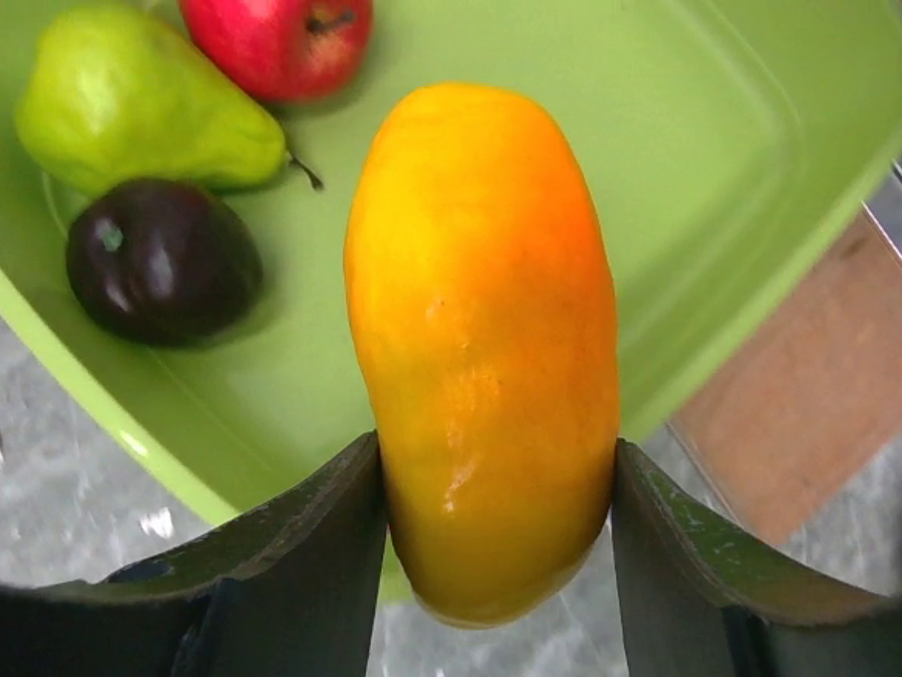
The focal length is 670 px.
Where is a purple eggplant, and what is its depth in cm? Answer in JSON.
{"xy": [164, 261], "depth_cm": 22.8}
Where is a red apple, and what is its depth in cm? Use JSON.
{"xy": [286, 45], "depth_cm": 26.1}
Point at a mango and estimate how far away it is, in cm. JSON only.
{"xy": [478, 274], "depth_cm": 11.9}
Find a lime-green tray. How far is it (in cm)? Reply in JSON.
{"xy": [732, 104], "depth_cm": 35.7}
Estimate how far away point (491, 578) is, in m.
0.126
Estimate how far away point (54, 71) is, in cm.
22.6
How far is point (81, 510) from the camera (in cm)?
27.0
